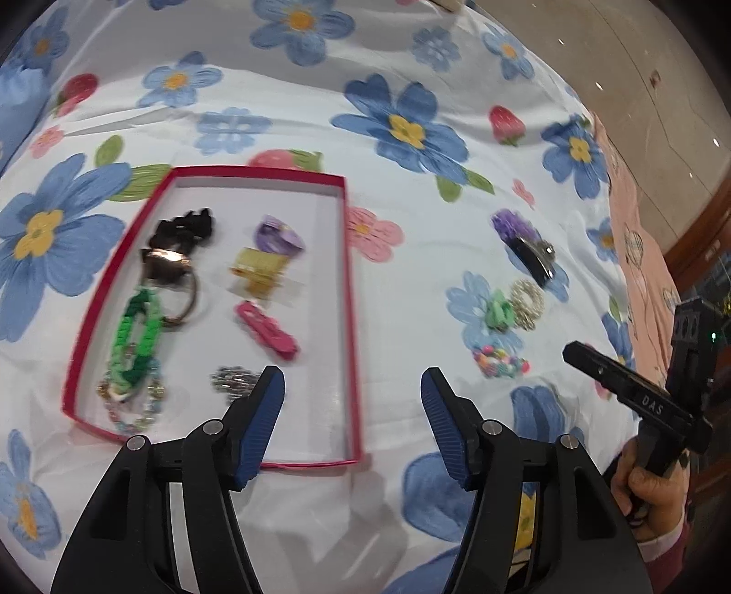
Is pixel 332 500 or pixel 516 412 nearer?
pixel 332 500

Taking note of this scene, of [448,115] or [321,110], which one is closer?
[321,110]

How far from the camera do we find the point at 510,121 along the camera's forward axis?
1.633 ft

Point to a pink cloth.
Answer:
[640, 238]

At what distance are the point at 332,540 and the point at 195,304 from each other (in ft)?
0.65

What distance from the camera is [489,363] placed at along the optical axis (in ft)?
0.83

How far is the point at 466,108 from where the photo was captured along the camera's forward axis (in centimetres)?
48.2

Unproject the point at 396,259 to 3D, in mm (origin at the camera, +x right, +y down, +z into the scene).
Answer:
(46, -44, 292)

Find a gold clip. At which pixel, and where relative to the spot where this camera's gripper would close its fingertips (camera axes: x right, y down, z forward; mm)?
[258, 270], offset (-72, -58, 77)

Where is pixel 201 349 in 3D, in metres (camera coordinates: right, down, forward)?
(-0.113, 0.037, 0.187)

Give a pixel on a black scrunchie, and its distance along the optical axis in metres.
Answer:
[185, 229], 0.225 metres

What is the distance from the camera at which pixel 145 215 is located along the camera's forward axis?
22.4 cm

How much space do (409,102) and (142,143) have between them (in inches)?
19.05

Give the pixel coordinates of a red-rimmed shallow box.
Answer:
(352, 293)

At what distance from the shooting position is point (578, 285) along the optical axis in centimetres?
42.9

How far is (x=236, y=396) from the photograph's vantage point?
6.86 inches

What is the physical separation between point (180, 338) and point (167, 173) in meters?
0.21

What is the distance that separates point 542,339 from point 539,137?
1.878 ft

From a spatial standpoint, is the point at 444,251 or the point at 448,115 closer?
the point at 444,251

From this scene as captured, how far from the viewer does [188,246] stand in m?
0.22

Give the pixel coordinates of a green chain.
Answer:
[137, 338]

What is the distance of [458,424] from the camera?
7.6 cm

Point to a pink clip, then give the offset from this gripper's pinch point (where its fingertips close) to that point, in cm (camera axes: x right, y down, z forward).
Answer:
(267,329), offset (-6.1, -1.4, 6.8)
